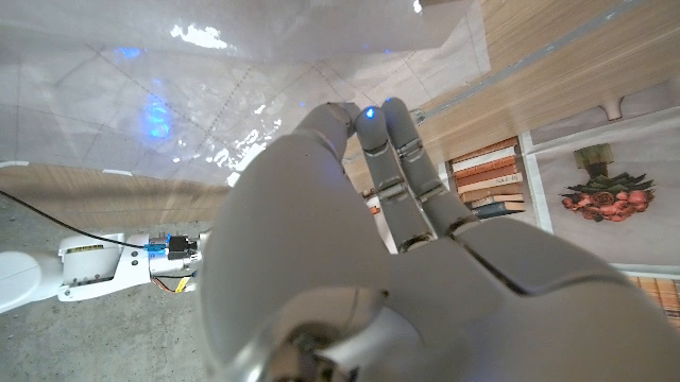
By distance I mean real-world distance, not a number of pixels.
Distance (point column 425, row 114, point column 524, row 66)	10.6 centimetres
Distance (point column 219, row 92, point column 420, row 121)	25.3 centimetres
Distance (point column 568, row 117, point column 376, row 41)	43.1 centimetres
farther one between point column 524, row 66 and point column 420, row 121	point column 420, row 121
